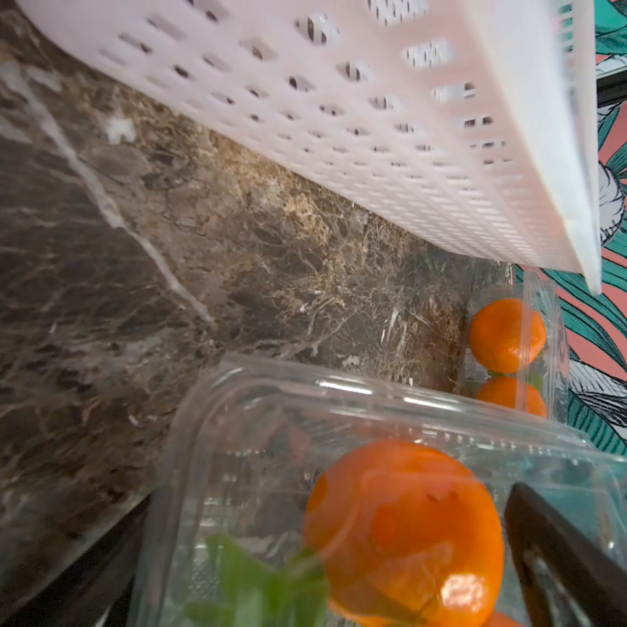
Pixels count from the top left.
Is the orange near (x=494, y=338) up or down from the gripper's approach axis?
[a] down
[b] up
a
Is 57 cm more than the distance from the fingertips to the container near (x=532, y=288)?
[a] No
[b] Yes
b
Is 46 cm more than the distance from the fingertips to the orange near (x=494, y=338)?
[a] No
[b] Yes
b
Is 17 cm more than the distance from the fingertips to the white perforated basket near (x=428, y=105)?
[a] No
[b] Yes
b
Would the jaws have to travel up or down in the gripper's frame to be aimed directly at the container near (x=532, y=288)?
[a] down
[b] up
a
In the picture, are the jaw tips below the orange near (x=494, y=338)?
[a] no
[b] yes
b
